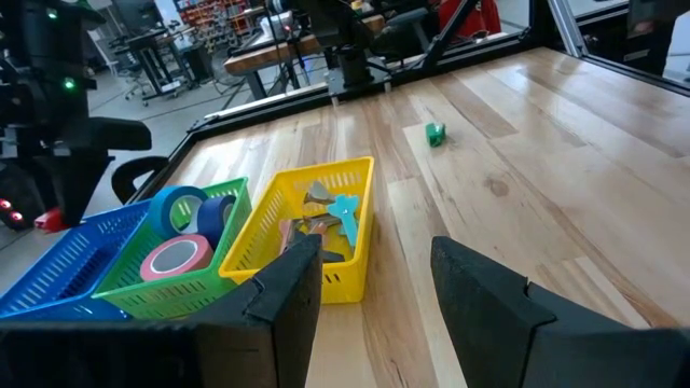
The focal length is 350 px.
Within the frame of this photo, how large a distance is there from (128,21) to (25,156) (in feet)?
14.730

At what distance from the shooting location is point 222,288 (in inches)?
11.48

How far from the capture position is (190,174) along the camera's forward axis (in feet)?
2.018

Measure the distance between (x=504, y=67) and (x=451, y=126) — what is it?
24.0 cm

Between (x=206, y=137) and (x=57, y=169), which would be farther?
(x=206, y=137)

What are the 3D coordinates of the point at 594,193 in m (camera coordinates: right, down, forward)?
(0.226, -0.003, 0.317)

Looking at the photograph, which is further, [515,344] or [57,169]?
[57,169]

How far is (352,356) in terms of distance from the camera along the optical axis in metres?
0.248

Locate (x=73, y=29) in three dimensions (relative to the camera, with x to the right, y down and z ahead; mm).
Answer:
(-247, -150, 311)

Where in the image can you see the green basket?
(136, 282)

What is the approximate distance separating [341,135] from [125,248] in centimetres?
35.1

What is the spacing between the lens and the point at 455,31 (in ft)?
2.165

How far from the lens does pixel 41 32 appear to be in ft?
0.960

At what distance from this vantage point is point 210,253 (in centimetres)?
32.4

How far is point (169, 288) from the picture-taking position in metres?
0.285

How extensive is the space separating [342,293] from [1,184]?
373.7 centimetres

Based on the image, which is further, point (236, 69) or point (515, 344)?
point (236, 69)

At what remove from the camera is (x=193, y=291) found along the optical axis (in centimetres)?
29.1
